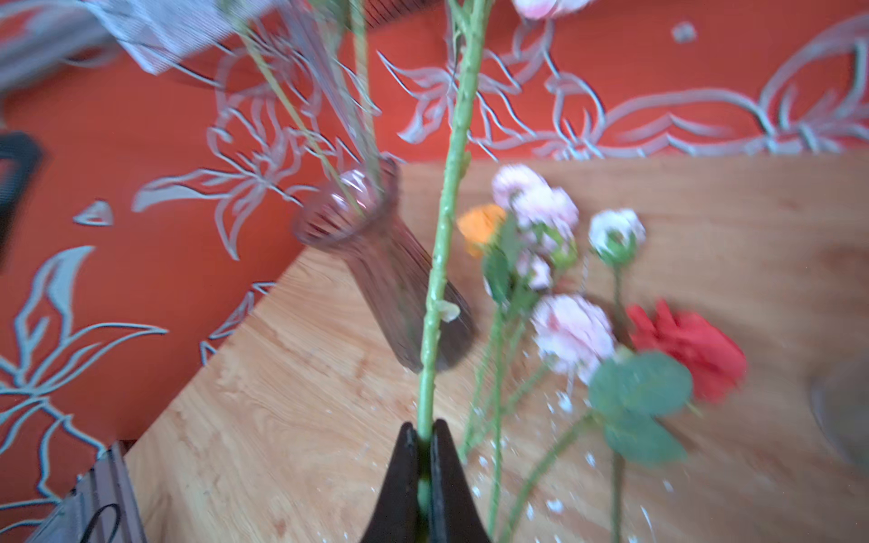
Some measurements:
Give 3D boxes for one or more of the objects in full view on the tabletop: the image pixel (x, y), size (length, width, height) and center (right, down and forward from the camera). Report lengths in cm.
red rose: [716, 365]; [7.2, 4.6, 5.3]; [20.0, 6.5, 25.9] cm
white flower: [572, 330]; [6.6, 5.4, 5.4]; [13.3, 6.1, 29.7] cm
white flower: [615, 235]; [5.4, 5.0, 4.4]; [20.7, -3.1, 34.9] cm
white flower: [527, 263]; [3.2, 2.8, 5.2]; [11.7, 0.9, 35.4] cm
white flower: [554, 208]; [6.6, 4.1, 8.5]; [13.7, -4.8, 37.3] cm

